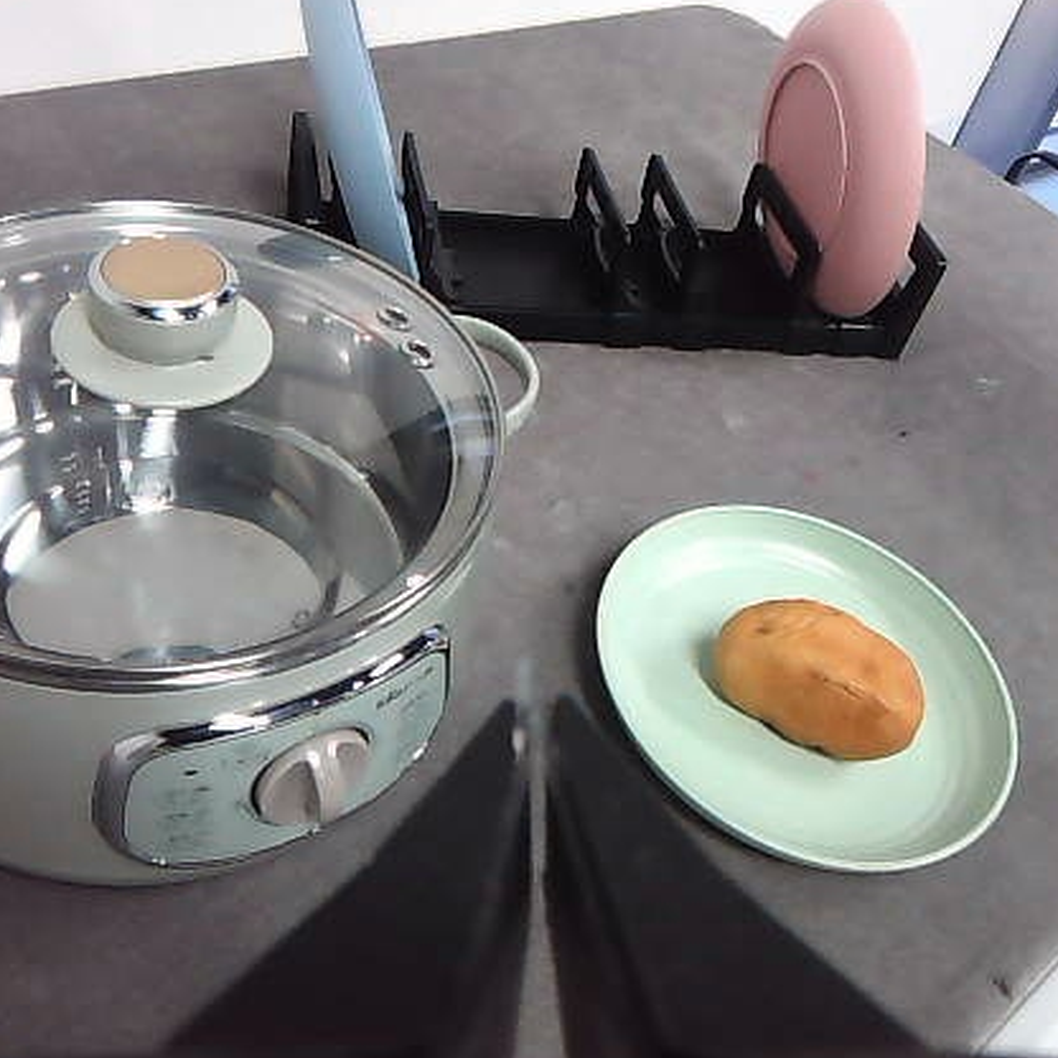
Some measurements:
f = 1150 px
End to end, the potato at x=804, y=665 spans about 4 inches.
From where the picture was taken, the potato at x=804, y=665 is about 20 inches away.
The distance from the camera to the black rack at x=596, y=278 is 30 inches.
